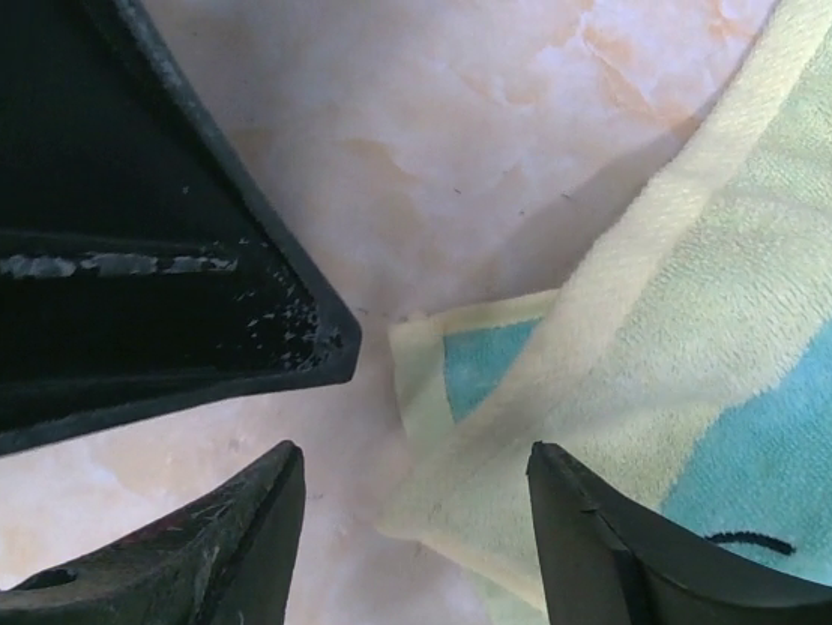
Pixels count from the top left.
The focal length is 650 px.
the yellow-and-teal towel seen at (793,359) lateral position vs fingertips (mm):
right 86
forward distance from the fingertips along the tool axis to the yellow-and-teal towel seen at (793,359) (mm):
17
